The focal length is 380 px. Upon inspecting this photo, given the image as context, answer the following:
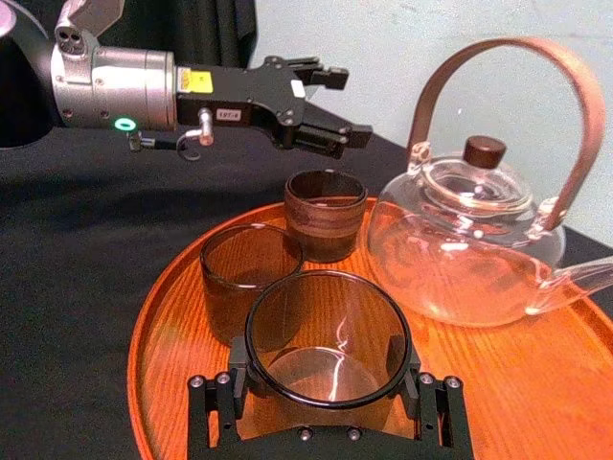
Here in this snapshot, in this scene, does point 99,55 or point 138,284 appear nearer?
point 99,55

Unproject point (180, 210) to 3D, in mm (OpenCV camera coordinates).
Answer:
(-134, -27, 394)

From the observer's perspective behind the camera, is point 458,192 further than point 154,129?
No

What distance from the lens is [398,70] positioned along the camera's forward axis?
1.871 ft

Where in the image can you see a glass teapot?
(461, 240)

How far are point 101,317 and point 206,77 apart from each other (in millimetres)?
196

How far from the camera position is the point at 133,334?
0.239 m

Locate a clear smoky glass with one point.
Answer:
(329, 340)

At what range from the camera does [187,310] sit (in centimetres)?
27.4

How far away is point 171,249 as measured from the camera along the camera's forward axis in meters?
0.339

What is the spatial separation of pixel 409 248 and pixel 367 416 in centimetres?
14.2

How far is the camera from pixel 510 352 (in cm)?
25.9

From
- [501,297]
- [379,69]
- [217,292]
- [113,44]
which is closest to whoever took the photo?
[217,292]

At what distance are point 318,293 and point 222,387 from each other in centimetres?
6.4

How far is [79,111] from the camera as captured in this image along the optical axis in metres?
0.262

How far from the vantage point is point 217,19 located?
857mm

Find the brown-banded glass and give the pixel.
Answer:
[327, 212]

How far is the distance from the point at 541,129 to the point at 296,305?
1.282ft

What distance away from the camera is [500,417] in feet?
0.722

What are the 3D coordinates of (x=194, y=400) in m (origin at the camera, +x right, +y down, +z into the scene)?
(-0.044, 0.064, 0.145)

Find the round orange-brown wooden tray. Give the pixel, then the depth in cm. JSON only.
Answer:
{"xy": [536, 382], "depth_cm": 24.0}
